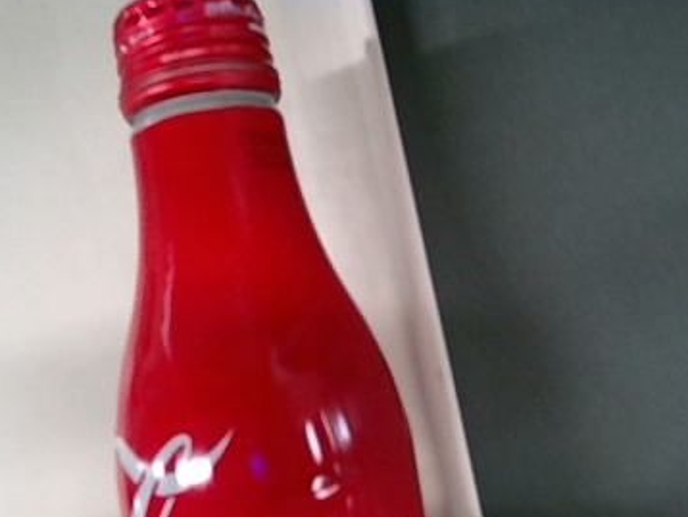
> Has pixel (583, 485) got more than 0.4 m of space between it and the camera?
no
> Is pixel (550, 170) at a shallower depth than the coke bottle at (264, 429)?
no
